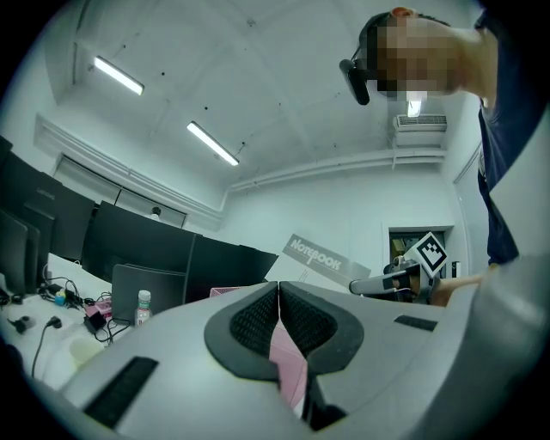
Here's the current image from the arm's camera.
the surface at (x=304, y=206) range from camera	2.57m
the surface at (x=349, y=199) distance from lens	2.11m
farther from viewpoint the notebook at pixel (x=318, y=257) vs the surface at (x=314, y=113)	The surface at (x=314, y=113)
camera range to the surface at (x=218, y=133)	2.35m
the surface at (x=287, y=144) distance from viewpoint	2.53m
